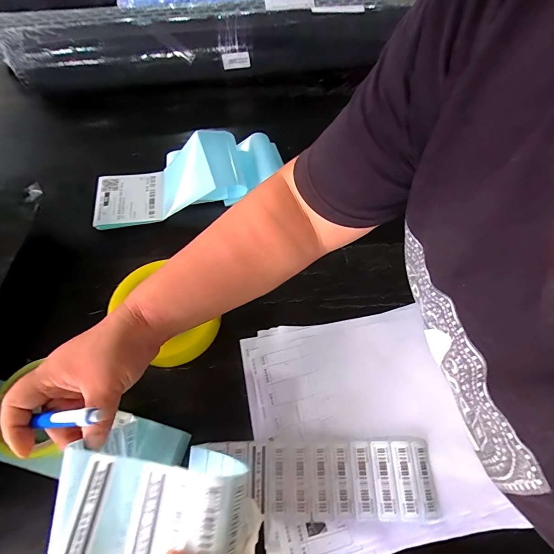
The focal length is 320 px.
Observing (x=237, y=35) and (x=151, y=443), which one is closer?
(x=151, y=443)

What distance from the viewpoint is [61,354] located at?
0.27 meters

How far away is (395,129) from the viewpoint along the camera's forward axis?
0.22 meters

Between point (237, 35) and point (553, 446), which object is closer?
point (553, 446)

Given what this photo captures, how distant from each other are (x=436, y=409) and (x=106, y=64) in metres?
0.78

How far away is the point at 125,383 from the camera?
0.28 m

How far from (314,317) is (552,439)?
275 mm

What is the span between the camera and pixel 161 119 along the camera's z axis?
62.7 centimetres

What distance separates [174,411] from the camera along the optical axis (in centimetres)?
36.9

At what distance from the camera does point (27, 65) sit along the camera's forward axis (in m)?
0.57

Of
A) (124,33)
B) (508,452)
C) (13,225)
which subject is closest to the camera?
(508,452)

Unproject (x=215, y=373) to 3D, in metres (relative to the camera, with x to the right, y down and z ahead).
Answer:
(-0.075, 0.117, 0.394)

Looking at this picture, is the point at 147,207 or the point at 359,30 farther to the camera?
the point at 359,30

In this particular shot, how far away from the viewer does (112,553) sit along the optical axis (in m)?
0.22

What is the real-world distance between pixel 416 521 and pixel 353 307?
0.23m

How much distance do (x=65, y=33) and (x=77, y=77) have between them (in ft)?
0.23

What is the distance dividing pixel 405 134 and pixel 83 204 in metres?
0.48

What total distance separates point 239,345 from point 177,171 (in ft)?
0.96

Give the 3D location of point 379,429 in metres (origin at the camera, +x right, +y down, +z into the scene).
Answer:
(0.114, 0.169, 0.357)

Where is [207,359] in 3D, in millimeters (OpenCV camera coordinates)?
(-86, 103, 401)

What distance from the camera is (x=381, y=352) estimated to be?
0.40m

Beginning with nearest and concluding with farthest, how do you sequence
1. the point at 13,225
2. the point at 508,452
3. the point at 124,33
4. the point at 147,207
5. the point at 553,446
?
the point at 553,446, the point at 508,452, the point at 13,225, the point at 147,207, the point at 124,33

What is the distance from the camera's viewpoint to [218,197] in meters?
0.51
